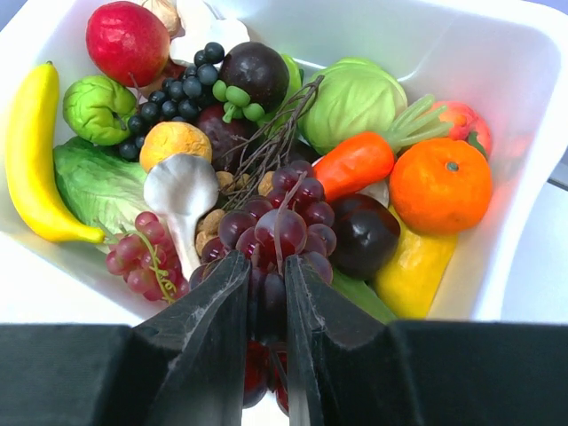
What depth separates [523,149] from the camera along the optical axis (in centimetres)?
25.4

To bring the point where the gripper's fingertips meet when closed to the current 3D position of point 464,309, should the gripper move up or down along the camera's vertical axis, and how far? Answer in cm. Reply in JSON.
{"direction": "down", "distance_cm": 4.0}

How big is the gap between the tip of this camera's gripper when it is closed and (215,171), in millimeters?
204

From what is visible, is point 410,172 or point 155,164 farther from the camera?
point 155,164

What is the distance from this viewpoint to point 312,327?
0.076 metres

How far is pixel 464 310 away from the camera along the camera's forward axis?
231 mm

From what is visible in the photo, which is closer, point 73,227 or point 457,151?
point 457,151

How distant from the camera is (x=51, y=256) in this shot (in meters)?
0.295

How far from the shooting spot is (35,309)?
0.412 m

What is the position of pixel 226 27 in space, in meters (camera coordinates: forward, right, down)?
(0.379, -0.057, -0.185)

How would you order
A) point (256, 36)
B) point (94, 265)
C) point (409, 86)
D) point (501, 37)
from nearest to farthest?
point (501, 37) < point (94, 265) < point (409, 86) < point (256, 36)

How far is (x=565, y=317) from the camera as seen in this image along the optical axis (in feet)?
1.087

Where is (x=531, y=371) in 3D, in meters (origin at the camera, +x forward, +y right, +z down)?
(0.032, 0.020, 0.013)

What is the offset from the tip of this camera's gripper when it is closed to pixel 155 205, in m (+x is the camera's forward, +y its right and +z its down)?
(0.142, -0.092, -0.023)

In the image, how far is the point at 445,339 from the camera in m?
0.033

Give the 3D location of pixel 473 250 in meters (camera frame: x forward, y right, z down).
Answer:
(0.275, 0.135, 0.027)

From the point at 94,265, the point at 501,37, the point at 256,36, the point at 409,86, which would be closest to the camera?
the point at 501,37

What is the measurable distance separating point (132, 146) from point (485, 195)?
0.310 meters

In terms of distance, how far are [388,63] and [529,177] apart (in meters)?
0.171

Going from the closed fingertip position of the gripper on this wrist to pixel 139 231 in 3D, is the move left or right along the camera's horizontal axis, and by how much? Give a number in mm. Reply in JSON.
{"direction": "left", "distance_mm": 102}

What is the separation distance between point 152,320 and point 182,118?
1.006 feet

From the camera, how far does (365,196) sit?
0.303 meters

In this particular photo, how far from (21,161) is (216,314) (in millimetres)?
323

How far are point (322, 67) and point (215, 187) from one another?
0.564 feet

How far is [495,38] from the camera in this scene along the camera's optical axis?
0.278m

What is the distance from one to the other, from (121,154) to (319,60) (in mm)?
222

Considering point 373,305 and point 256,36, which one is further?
point 256,36
